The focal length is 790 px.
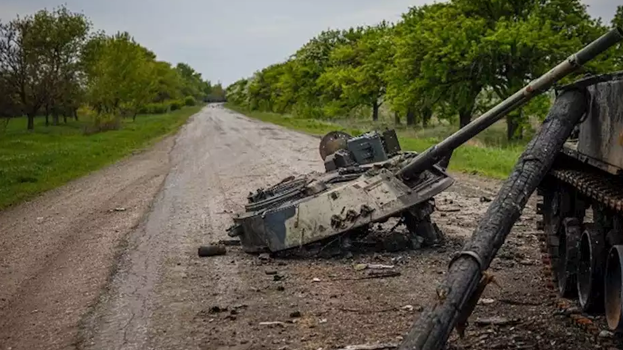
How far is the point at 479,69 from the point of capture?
26.7 metres

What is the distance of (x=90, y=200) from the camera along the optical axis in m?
16.6

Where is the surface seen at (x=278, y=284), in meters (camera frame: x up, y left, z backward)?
(-1.27, 0.38, -9.21)

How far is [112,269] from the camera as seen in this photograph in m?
10.0

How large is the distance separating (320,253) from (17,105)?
116 feet

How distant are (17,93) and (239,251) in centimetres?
3430

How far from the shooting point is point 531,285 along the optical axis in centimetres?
868

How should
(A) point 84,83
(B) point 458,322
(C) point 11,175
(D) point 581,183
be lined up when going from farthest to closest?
(A) point 84,83 > (C) point 11,175 > (D) point 581,183 > (B) point 458,322

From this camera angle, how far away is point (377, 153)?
12.2 metres

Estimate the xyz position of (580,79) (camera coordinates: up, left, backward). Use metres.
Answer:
(0.94, -2.65, -7.64)

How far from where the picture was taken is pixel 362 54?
45.1m

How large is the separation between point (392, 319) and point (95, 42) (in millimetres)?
43288

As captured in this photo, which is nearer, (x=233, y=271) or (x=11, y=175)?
(x=233, y=271)

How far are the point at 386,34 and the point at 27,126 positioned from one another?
2111 centimetres

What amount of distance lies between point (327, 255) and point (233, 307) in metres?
2.45

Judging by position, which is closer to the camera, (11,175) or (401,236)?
(401,236)

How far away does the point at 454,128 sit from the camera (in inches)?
1439

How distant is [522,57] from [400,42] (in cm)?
573

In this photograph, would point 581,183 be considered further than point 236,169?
No

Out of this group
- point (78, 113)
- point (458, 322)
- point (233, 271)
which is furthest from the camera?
point (78, 113)

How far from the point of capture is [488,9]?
29.3 metres

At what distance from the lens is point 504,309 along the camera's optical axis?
7.72 m

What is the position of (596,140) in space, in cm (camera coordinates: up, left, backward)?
(32, -268, -727)
